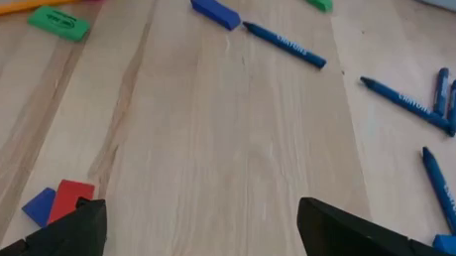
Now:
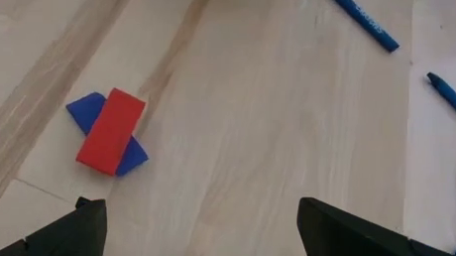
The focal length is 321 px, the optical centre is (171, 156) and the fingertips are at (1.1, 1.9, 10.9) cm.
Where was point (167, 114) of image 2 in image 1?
[119, 187]
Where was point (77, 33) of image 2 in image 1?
[21, 136]
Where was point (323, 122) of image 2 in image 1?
[272, 152]
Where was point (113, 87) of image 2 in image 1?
[62, 179]
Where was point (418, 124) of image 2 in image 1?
[364, 127]
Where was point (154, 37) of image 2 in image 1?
[93, 119]
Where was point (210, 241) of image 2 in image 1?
out of view
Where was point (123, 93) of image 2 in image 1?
[72, 182]
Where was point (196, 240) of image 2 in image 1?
out of view
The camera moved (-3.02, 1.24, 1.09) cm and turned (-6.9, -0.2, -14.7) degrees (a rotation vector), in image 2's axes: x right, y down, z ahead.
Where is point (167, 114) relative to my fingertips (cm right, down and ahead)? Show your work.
Match in image 1: (119, 187)
Lens distortion: small
Without the rotation = (119, 187) rotated by (6.9, 0.2, 14.7) degrees = (119, 135)
Shift in x = 119 - 167 = -48 px
Pixels from centre = 119 - 171 = -52 px
Depth = (focal length * move right - pixels from centre * move ahead) / shift = (321 * (-3.02) - (-52) * 1.09) / (-48) = (-969.42 - (-56.68)) / (-48) = -912.74 / (-48) = 19.0 cm
Right of the camera = (x - centre x) * depth / focal length = (167 - 171) * 19.0 / 321 = -0.2 cm
Down from the camera = (y - centre y) * depth / focal length = (114 - 156) * 19.0 / 321 = -2.5 cm
Offset = (right, down, depth) - fingertips = (-0.2, -2.5, 19.0) - (1.1, 1.9, 10.9) = (-1.3, -4.4, 8.1) cm
Between the fingers? no
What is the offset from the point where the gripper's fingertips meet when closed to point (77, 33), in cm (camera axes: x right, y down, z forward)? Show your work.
Match in image 1: (21, 136)
Lens distortion: small
Without the rotation = (21, 136) rotated by (6.9, 0.2, 14.7) degrees = (34, 59)
Shift in x = 34 - 77 = -43 px
Pixels from centre = 34 - 171 = -137 px
Depth = (focal length * move right - pixels from centre * move ahead) / shift = (321 * (-3.02) - (-137) * 1.09) / (-43) = (-969.42 - (-149.33)) / (-43) = -820.09 / (-43) = 19.1 cm
Right of the camera = (x - centre x) * depth / focal length = (77 - 171) * 19.1 / 321 = -5.6 cm
Down from the camera = (y - centre y) * depth / focal length = (33 - 156) * 19.1 / 321 = -7.3 cm
Offset = (right, down, depth) - fingertips = (-5.6, -7.3, 19.1) - (1.1, 1.9, 10.9) = (-6.7, -9.2, 8.2) cm
Between the fingers? no
